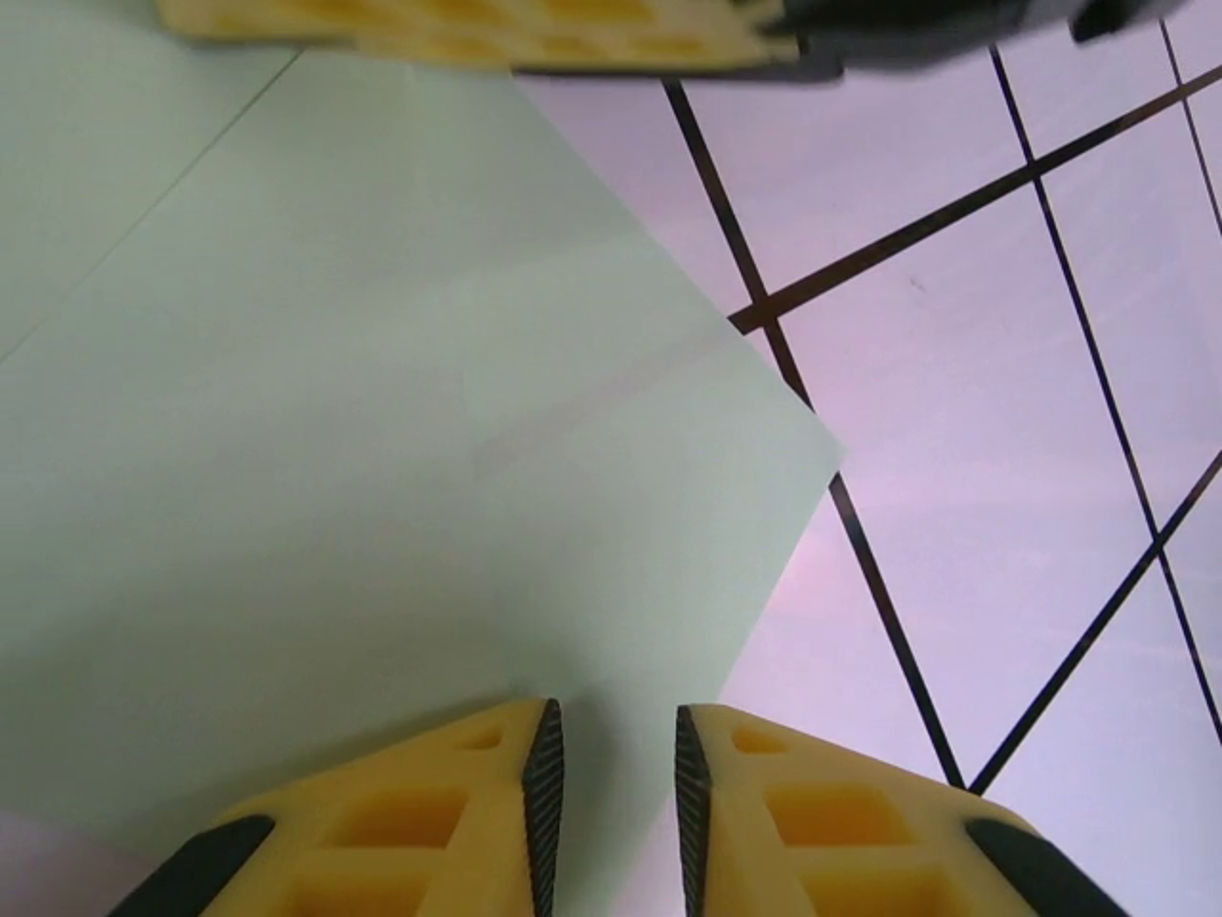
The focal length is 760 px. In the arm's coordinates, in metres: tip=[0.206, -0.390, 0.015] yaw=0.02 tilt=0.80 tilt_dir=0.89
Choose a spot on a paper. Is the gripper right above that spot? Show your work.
Paper: at (388, 447)
Where the gripper would land: (584, 725)
Offset right in the picture ~ -0.028 m
Offset up in the picture ~ 0.036 m
Picture right, in the arm's axes = (cos(yaw), sin(yaw)) = (cos(0.02), sin(0.02)) = (1.000, 0.020)
Picture up, in the arm's axes = (-sin(yaw), cos(yaw)) = (-0.020, 1.000)
Move = offset right * picture right + offset up * picture up = -0.028 * (1.000, 0.020) + 0.036 * (-0.020, 1.000) = (-0.029, 0.035) m
Goal = tip + move = (0.206, -0.390) + (-0.029, 0.035) = (0.177, -0.355) m
Distance to move = sqrt((-0.029)**2 + 0.035**2) = 0.045 m
Lined up (within 0.02 m)? 0.045 >= 0.02, so no
